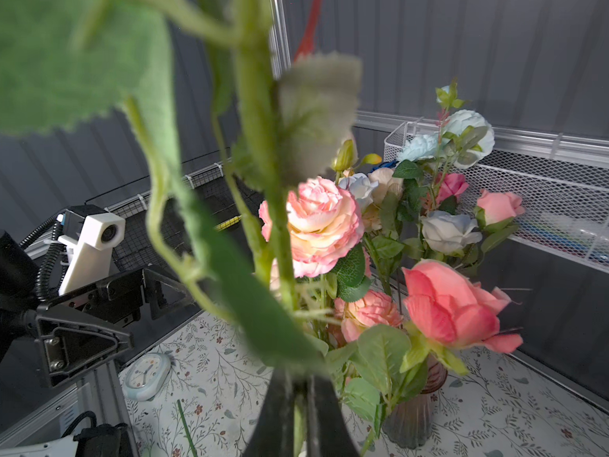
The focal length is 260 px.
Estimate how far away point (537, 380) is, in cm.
55.9
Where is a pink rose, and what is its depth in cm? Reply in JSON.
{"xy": [453, 311], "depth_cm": 19.0}
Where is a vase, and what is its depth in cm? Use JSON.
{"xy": [406, 428], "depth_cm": 46.5}
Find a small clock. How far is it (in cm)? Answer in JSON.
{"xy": [149, 369], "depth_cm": 67.0}
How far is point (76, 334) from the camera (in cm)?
24.0
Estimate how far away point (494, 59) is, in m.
0.43
